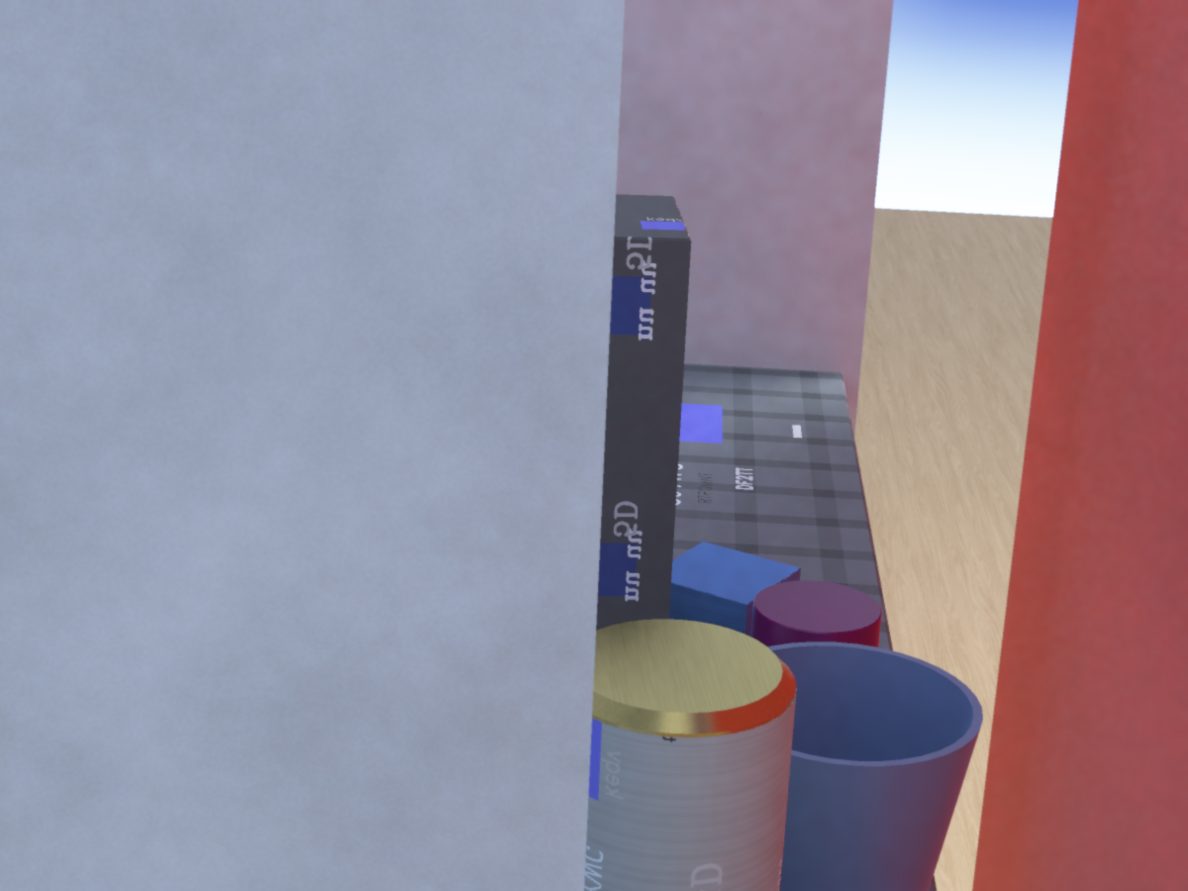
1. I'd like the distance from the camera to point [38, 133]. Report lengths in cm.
roughly 39.1 cm
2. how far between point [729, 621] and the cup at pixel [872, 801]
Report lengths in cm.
roughly 18.7 cm
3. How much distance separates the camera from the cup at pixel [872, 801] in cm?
roughly 60.8 cm
